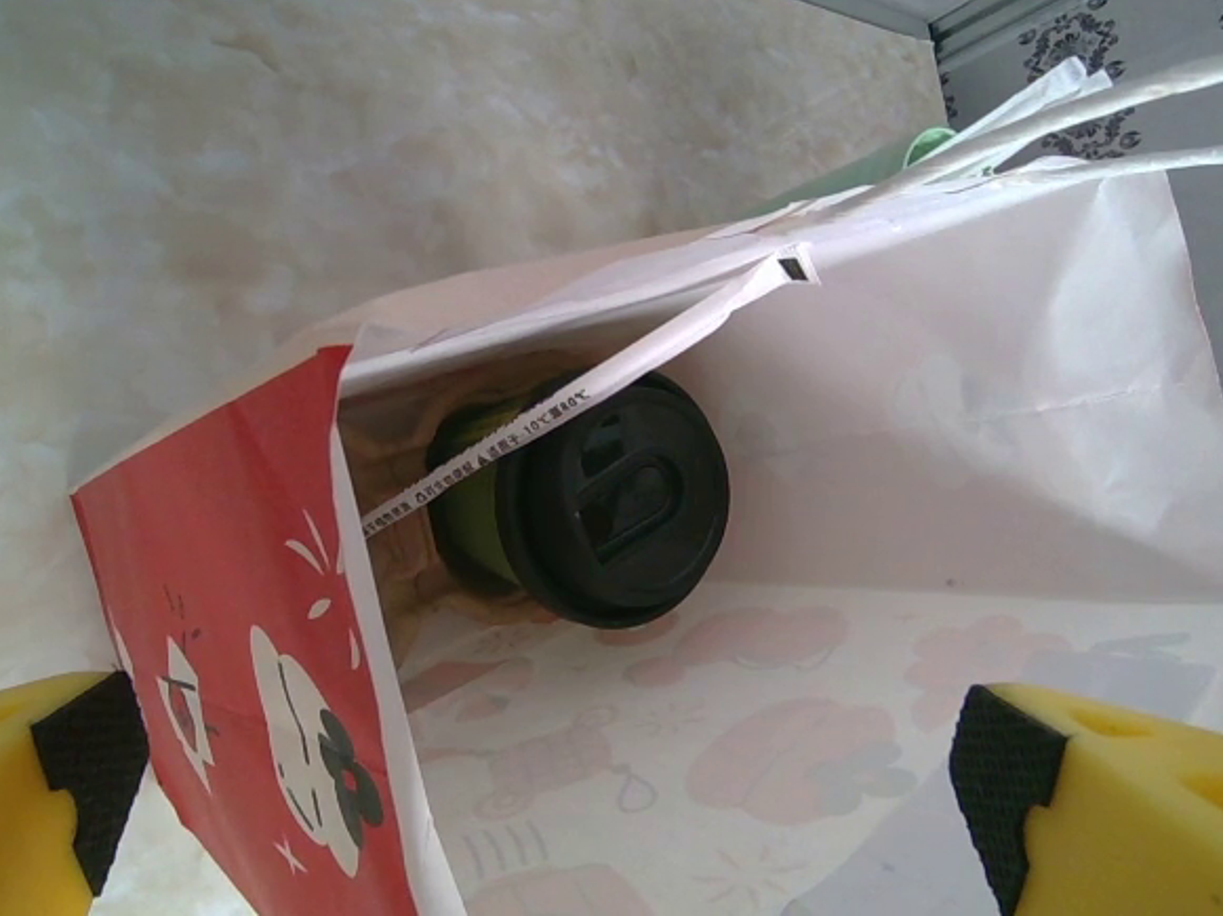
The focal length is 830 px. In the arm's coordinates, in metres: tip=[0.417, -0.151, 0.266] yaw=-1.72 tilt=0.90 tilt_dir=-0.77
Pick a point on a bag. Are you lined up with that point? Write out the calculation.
Bag: pixel (977, 390)
Where the gripper would land if lowered straight down: (127, 647)
Offset right in the picture ≈ 0.178 m
Offset up in the picture ≈ 0.075 m
Picture right, in the arm's axes = (cos(yaw), sin(yaw)) = (cos(-1.72), sin(-1.72)) = (-0.149, -0.989)
Picture up, in the arm's axes = (-sin(yaw), cos(yaw)) = (0.989, -0.149)
Move = offset right × picture right + offset up × picture up = 0.178 × (-0.149, -0.989) + 0.075 × (0.989, -0.149) = (0.048, -0.187) m
New position = tip + move = (0.417, -0.151) + (0.048, -0.187) = (0.465, -0.338) m
Length of the move = √(0.048² + (-0.187)²) = 0.193 m
Lined up (within 0.02 m)? 0.193 ≥ 0.02, so no
